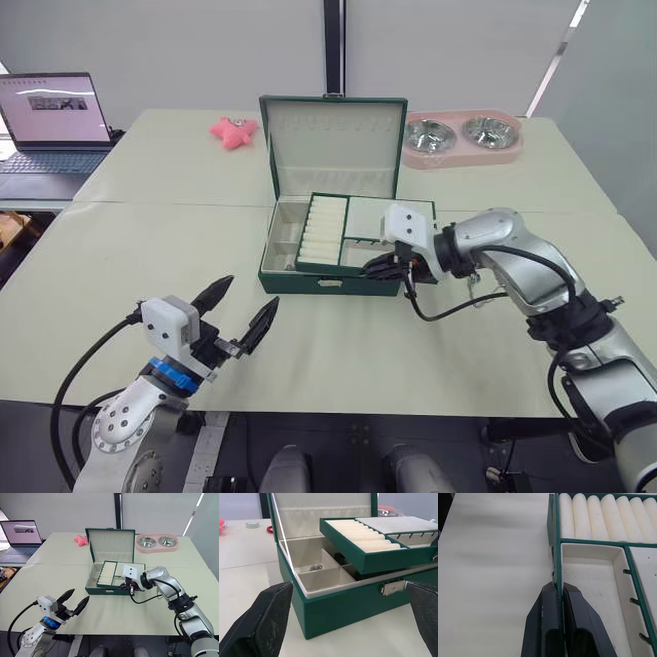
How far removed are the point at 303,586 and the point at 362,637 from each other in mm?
96

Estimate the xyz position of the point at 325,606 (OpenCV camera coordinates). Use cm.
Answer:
(-0.3, 3.3, 17.5)

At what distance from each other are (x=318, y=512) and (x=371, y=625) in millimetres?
238

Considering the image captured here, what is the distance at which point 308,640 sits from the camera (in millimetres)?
191

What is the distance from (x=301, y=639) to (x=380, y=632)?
9.6 cm

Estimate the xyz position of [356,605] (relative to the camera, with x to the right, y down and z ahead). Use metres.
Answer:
(0.033, 0.036, 0.195)

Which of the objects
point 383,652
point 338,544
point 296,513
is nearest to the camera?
point 383,652

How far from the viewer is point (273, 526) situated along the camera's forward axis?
0.289m

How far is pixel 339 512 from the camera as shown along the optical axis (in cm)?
34.4

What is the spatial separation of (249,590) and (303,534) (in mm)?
143

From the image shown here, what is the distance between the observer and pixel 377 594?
202 millimetres

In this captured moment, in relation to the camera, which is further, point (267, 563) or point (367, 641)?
point (267, 563)

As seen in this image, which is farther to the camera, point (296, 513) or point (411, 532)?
point (296, 513)

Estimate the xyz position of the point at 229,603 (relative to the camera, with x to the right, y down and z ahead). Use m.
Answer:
(-0.145, 0.041, 0.246)

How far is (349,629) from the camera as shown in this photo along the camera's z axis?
206mm

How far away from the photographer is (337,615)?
0.625 feet

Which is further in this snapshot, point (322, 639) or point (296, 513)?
point (296, 513)

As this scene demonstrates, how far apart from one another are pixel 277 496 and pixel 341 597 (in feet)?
0.737

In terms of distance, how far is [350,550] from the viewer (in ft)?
0.619

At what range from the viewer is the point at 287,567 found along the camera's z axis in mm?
217

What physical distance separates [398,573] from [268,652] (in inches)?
7.10

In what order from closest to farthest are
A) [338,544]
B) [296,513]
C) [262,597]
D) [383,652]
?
[262,597] < [383,652] < [338,544] < [296,513]

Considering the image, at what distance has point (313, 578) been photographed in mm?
253
